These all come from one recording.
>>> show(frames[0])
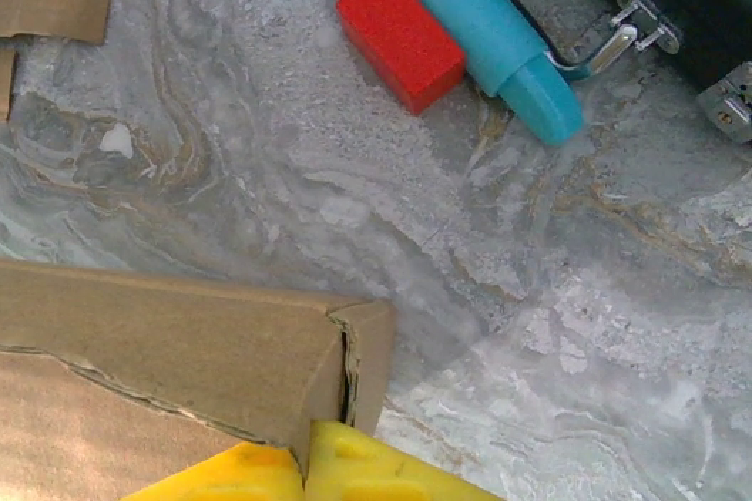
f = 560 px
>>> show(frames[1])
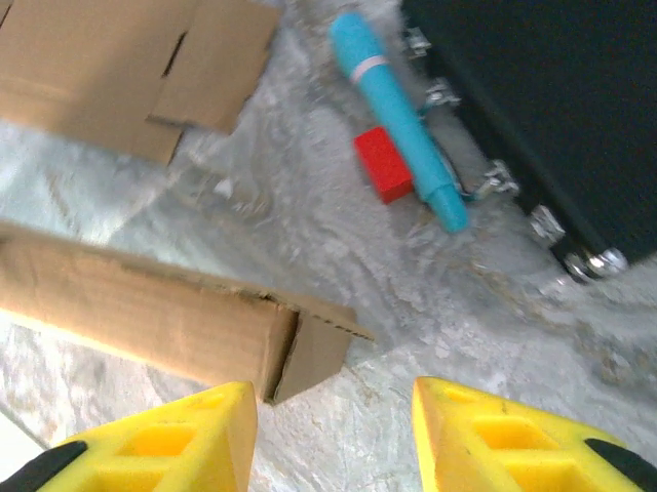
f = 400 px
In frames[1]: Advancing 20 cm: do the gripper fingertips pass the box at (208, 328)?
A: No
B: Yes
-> B
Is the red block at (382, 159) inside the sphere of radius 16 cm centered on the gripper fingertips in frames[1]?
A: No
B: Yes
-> A
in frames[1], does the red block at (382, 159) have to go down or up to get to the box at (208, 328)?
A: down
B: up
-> A
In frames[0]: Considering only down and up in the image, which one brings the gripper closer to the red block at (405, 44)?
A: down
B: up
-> B
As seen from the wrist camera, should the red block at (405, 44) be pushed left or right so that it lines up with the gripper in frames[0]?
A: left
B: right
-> A
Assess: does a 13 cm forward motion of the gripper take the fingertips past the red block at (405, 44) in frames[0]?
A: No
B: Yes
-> A
